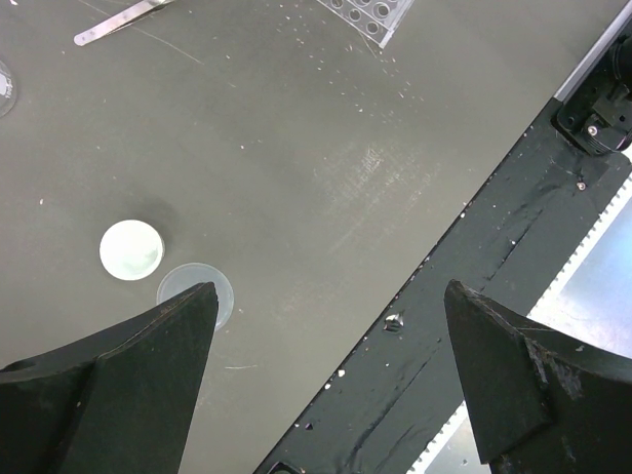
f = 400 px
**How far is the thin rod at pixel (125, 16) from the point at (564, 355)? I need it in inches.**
15.4 inches

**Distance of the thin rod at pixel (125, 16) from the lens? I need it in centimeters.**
33.7 centimeters

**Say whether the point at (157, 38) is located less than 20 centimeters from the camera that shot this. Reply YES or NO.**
NO

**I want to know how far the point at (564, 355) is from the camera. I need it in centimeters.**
7.7 centimeters

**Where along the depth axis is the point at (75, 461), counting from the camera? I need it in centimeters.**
7.2 centimeters

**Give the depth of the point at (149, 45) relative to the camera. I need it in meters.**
0.341 meters

